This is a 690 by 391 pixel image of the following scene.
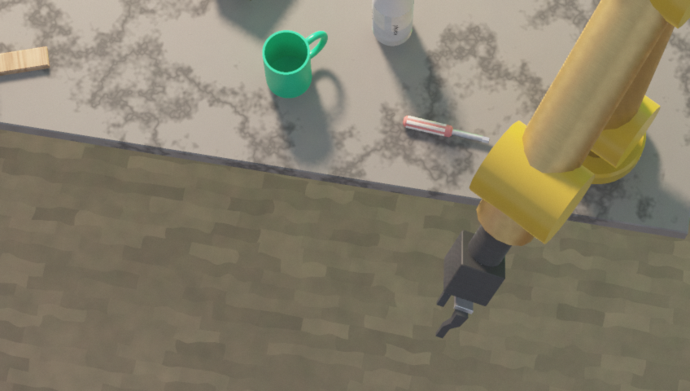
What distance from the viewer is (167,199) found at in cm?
332.5

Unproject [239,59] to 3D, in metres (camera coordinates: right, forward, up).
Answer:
(-0.149, 2.528, 0.192)

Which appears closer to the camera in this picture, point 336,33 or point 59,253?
point 336,33

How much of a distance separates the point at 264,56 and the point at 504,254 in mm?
482

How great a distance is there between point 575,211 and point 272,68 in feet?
1.501

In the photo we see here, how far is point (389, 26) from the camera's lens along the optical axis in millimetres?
2466

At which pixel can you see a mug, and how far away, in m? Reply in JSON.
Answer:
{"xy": [290, 61], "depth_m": 2.522}

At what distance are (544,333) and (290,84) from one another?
98.0cm

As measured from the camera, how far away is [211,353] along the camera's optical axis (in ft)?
10.610

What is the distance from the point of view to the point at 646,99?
2357 mm

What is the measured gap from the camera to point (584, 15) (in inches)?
100.08

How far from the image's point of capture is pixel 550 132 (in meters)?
2.032

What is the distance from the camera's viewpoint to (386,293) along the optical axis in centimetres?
326.4

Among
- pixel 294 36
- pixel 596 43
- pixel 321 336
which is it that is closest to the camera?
pixel 596 43

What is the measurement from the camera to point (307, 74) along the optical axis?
2469 mm

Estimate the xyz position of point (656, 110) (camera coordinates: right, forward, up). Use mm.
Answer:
(409, 2353, 112)

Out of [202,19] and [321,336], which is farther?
[321,336]

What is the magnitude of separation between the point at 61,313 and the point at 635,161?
4.114 ft
